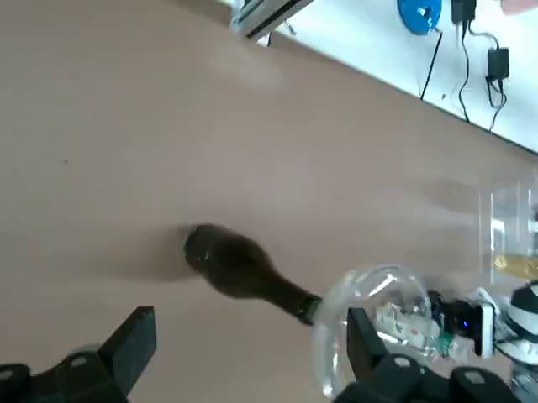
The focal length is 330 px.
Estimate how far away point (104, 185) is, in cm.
46.5
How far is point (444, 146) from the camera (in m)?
0.848
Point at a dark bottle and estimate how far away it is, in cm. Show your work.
Position in the image: (232, 262)
Edge pixels: (241, 297), (262, 249)
Span in the image = sqrt((262 - 241)**2 + (297 - 249)**2) = 52 px
Physical span ~ 6.3 cm
Depth = focal length * physical span / span in the image = 330 * 6.3 / 52 = 40.0 cm
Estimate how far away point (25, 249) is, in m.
0.426
